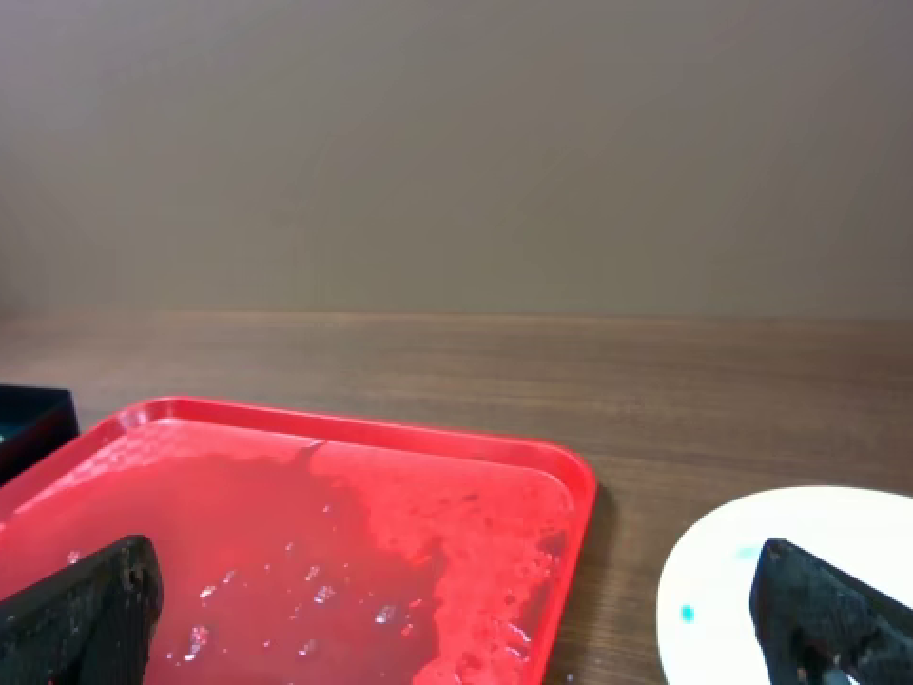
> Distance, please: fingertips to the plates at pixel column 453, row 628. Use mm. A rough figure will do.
232 mm
